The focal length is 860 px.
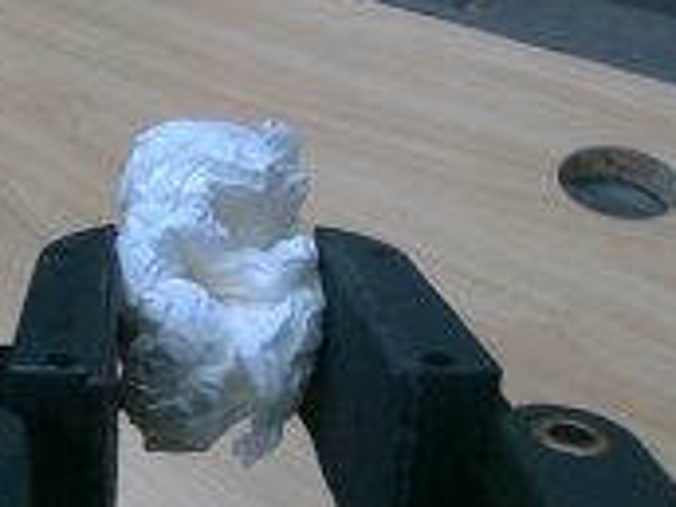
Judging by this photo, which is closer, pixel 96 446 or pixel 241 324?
pixel 96 446

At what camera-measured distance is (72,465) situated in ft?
0.235

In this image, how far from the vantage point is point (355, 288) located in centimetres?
9.2

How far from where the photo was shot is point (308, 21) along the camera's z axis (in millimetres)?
501

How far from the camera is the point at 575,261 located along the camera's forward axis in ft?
1.216

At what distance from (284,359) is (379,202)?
0.987ft

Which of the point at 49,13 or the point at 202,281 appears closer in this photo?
the point at 202,281

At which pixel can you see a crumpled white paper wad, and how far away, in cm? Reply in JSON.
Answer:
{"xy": [218, 288], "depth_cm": 9.7}

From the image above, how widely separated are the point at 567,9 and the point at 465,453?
5.689 feet

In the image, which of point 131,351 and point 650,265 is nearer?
point 131,351

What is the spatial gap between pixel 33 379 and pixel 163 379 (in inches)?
0.90

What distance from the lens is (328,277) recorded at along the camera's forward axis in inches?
3.88

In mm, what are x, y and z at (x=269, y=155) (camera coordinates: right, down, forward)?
(-8, -12, 102)

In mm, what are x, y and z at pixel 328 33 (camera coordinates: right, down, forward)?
(-7, -125, 495)

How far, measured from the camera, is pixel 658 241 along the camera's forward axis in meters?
0.381

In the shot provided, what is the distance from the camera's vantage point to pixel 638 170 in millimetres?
415

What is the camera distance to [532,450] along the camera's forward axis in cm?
7.2

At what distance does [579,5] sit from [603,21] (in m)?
0.063
